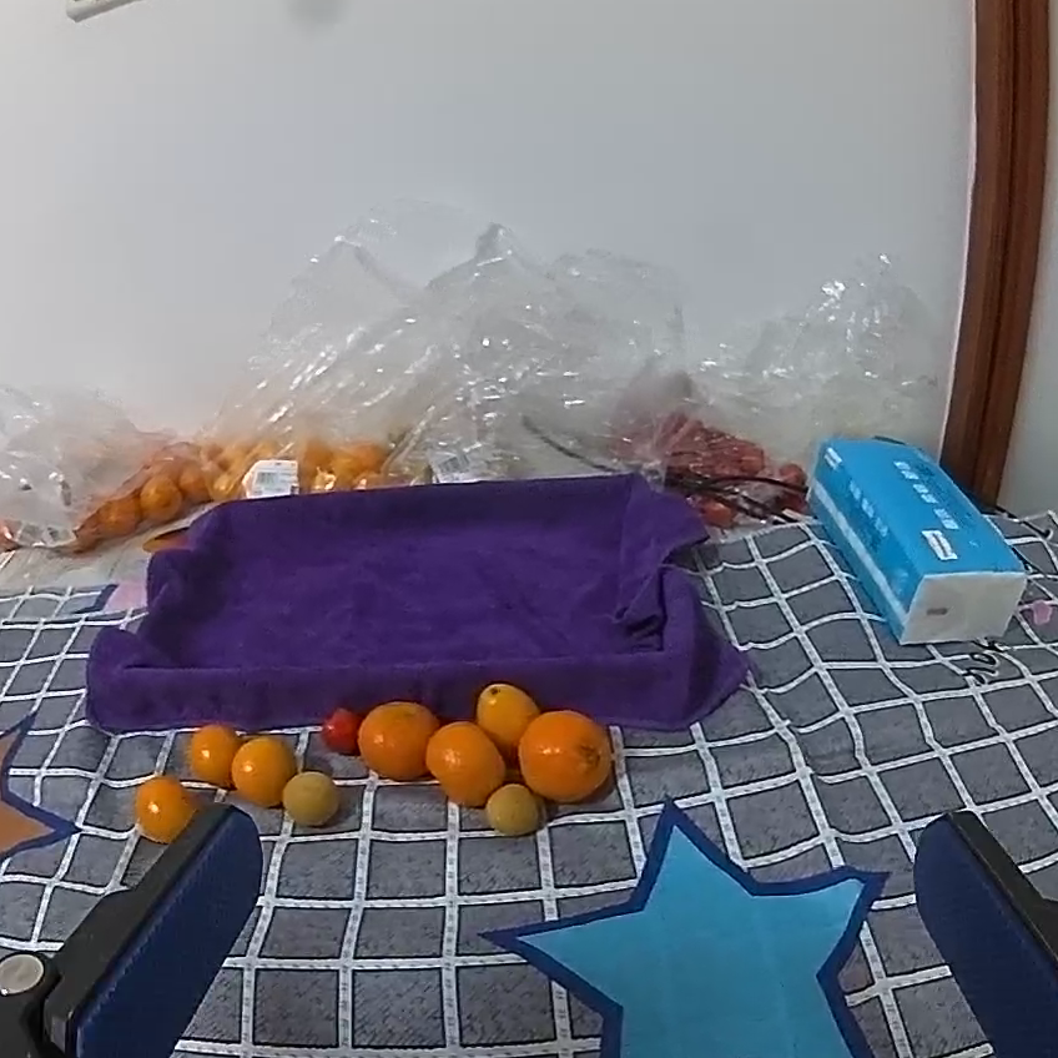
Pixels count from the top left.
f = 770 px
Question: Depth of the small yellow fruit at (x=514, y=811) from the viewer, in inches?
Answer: Close to 13 in.

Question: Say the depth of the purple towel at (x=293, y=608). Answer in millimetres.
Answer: It's roughly 489 mm from the lens.

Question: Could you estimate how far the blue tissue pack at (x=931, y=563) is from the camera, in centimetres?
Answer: 41 cm.

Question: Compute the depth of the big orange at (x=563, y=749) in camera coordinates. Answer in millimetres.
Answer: 347 mm or so.

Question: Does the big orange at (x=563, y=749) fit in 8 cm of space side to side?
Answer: yes

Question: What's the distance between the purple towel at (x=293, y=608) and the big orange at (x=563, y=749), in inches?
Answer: My estimate is 10 in.

